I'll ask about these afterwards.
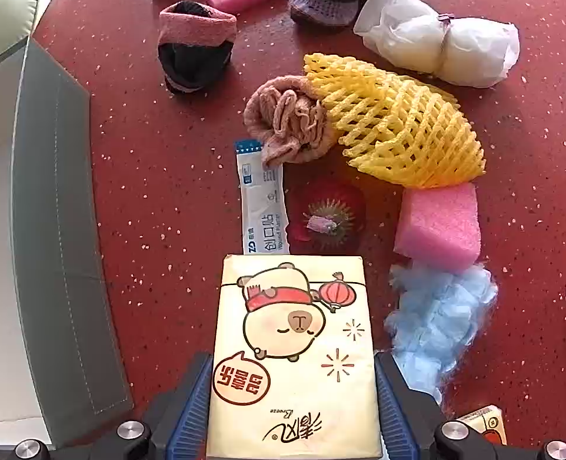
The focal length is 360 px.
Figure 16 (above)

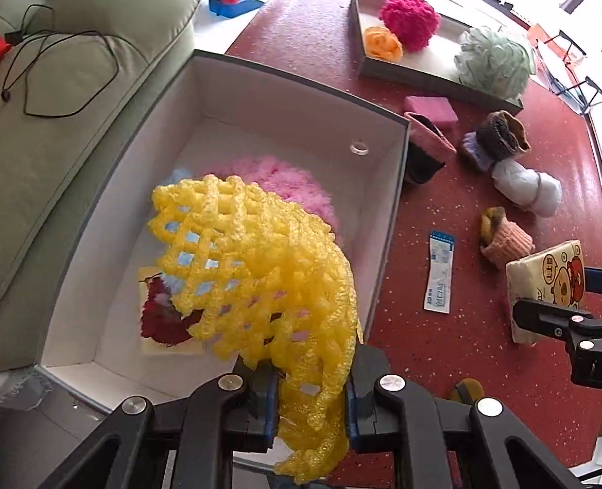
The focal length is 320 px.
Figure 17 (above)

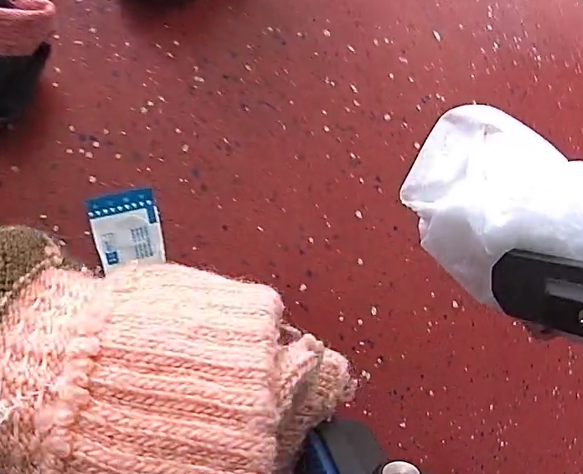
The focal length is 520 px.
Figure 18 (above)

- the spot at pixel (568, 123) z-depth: 35.1 centimetres
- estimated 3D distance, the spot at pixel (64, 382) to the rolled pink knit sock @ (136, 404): 1.1 centimetres
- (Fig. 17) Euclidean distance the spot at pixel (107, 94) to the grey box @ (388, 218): 52.5 centimetres
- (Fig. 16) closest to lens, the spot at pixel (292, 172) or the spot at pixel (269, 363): The spot at pixel (269, 363)
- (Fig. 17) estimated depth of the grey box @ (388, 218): 20.5 centimetres
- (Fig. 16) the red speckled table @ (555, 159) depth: 22.7 centimetres
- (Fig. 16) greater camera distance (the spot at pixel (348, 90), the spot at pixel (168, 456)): The spot at pixel (348, 90)
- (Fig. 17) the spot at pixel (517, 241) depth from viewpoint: 27.4 centimetres
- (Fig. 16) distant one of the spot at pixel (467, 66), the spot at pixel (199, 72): The spot at pixel (199, 72)
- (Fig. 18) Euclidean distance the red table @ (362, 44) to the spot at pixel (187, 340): 26.4 centimetres
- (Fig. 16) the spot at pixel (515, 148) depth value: 23.2 centimetres
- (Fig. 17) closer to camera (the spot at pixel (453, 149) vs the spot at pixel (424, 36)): The spot at pixel (453, 149)
